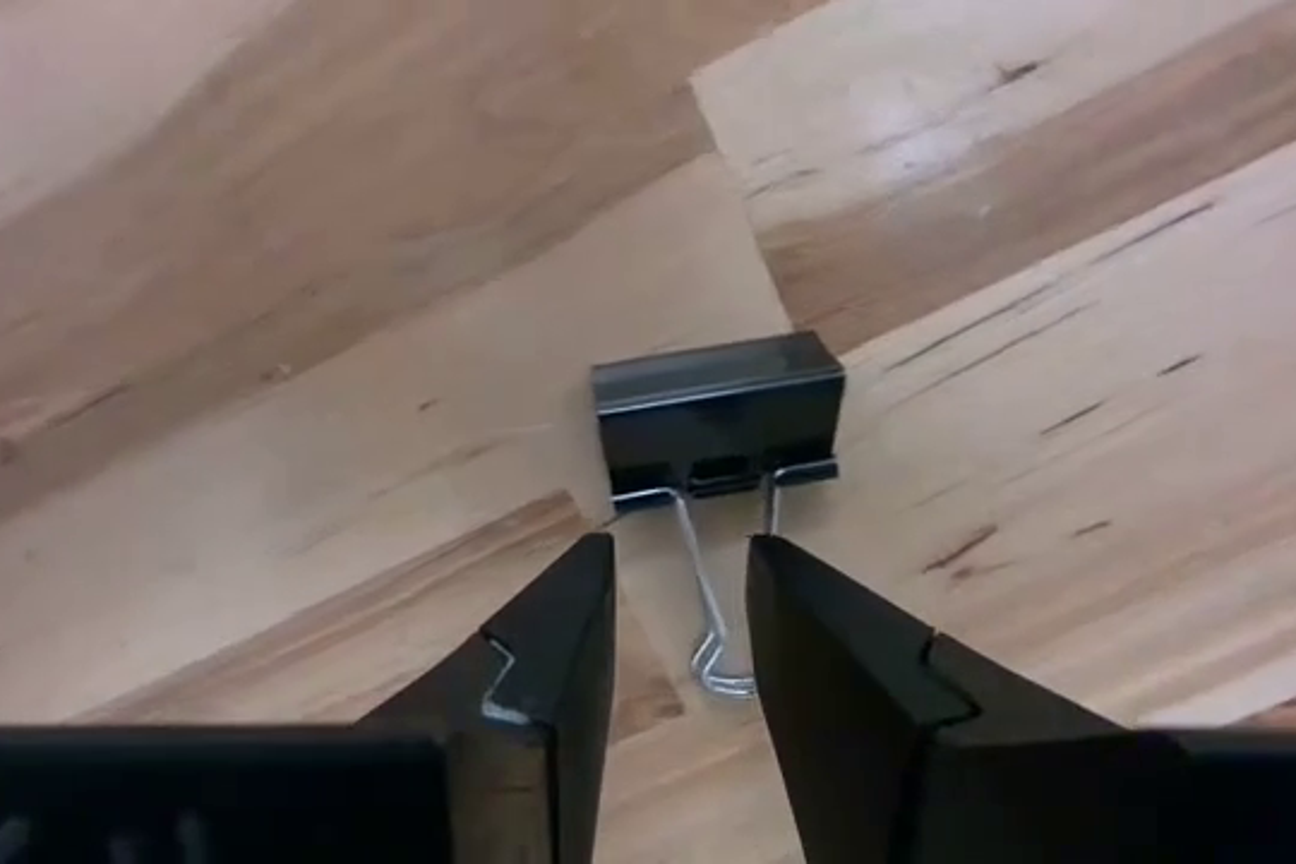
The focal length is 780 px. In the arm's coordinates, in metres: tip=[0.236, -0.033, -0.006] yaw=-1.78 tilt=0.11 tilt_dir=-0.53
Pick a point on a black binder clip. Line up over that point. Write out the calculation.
Black binder clip: pixel (718, 416)
Going straight down, the gripper lands at: (688, 545)
Error right in the image ≈ 0.003 m
Error up in the image ≈ 0.023 m
Image right, in the arm's axes = (cos(yaw), sin(yaw)) = (cos(-1.78), sin(-1.78)) = (-0.208, -0.978)
Image up, in the arm's axes = (-sin(yaw), cos(yaw)) = (0.978, -0.208)
Move = error right * image right + error up * image up = 0.003 * (-0.208, -0.978) + 0.023 * (0.978, -0.208) = (0.022, -0.008) m
New position = tip + move = (0.236, -0.033) + (0.022, -0.008) = (0.258, -0.041) m
Length of the move = sqrt(0.022^2 + (-0.008)^2) = 0.023 m
Already lined up (within 0.02 m)? 0.023 >= 0.02, so no
